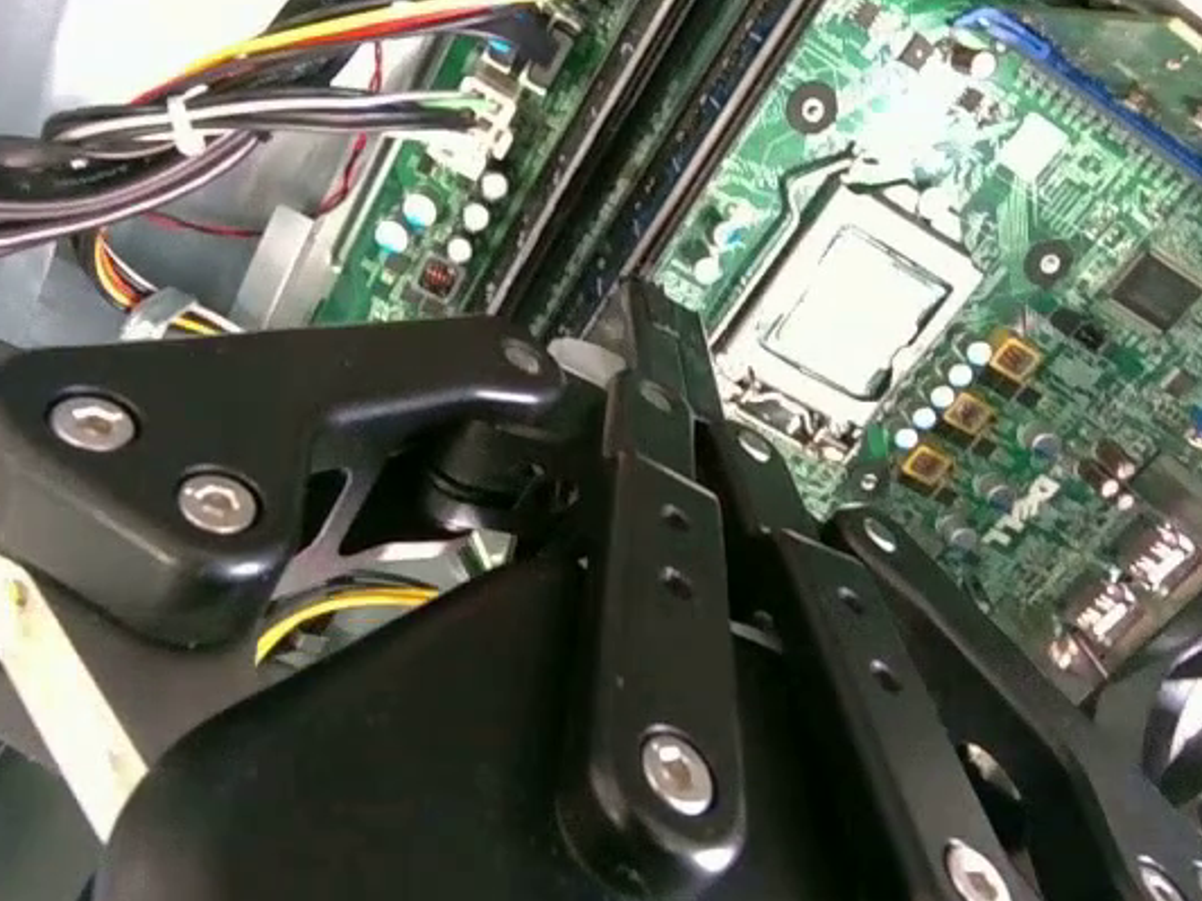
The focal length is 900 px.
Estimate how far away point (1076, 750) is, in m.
0.094
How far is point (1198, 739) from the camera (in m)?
0.211
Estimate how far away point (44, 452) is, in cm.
7.0
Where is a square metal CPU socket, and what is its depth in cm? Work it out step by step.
Location: (861, 290)
Edges: (784, 396), (913, 219)
Size in the image = √((913 − 784)² + (396 − 219)²) = 219 px
True size ≈ 5.5 cm
Depth = focal length × true size / size in the image = 900 × 5.5 / 219 = 22.6 cm
